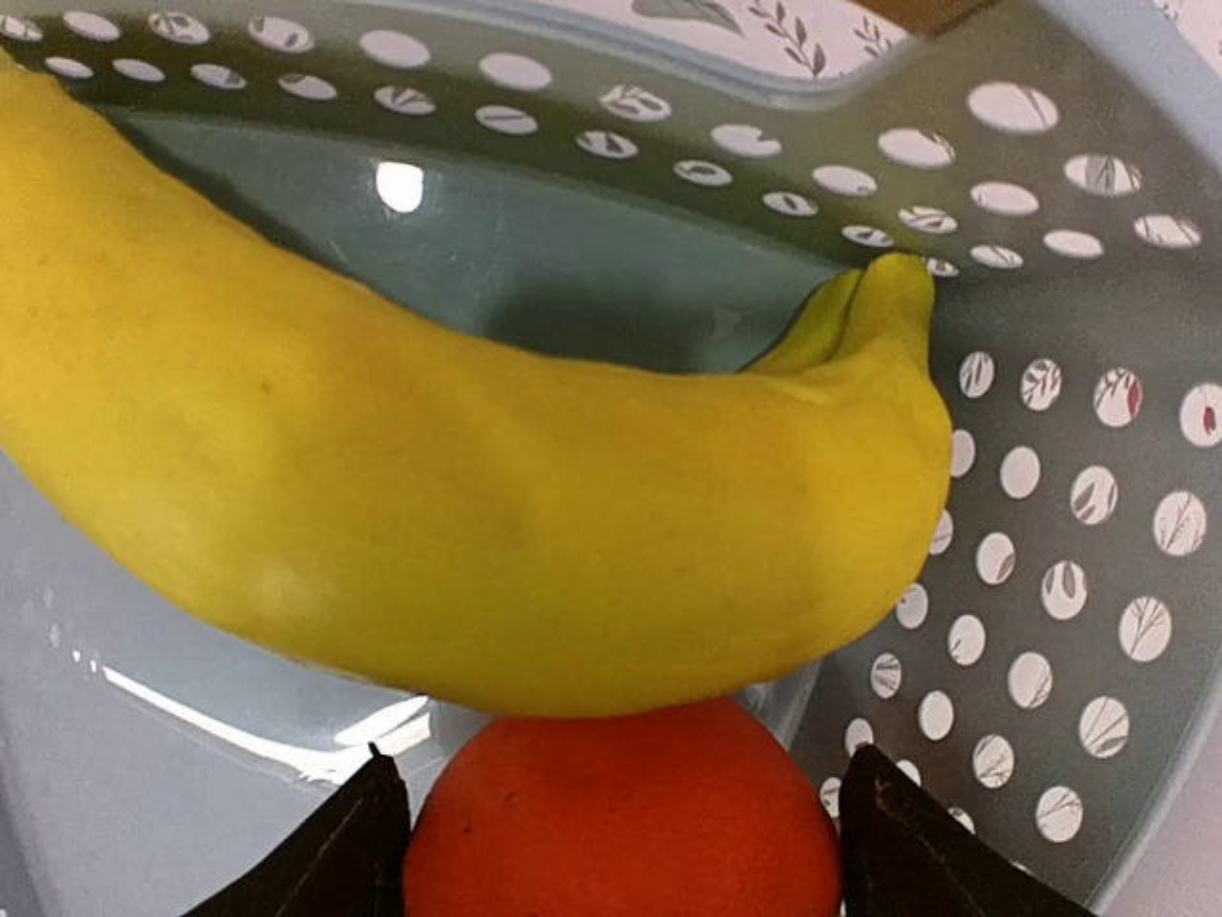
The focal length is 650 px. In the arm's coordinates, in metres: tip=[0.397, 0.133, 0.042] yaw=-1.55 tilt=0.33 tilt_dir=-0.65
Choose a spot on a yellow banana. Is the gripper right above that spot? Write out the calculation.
Yellow banana: at (401, 501)
Spot straight below the gripper: (589, 694)
Gap right in the image ~ -0.023 m
Gap up in the image ~ 0.057 m
Image right, in the arm's axes = (cos(yaw), sin(yaw)) = (cos(-1.55), sin(-1.55)) = (0.021, -1.000)
Image up, in the arm's axes = (-sin(yaw), cos(yaw)) = (1.000, 0.021)
Move = gap right * image right + gap up * image up = -0.023 * (0.021, -1.000) + 0.057 * (1.000, 0.021) = (0.057, 0.024) m
New position = tip + move = (0.397, 0.133) + (0.057, 0.024) = (0.454, 0.157) m
Length of the move = sqrt(0.057**2 + 0.024**2) = 0.062 m
Lined up (within 0.02 m)? 0.062 >= 0.02, so no
